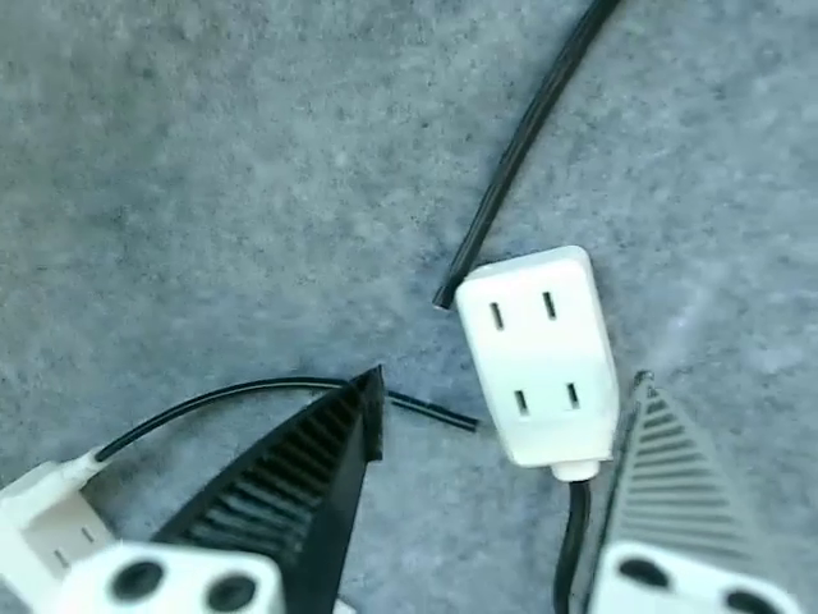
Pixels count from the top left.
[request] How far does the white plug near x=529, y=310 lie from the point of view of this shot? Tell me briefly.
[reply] 5.2 inches.
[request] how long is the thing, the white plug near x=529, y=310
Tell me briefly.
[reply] About 2.2 inches, I think.
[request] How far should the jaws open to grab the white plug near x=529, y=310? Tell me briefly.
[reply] Probably around 1.2 inches.
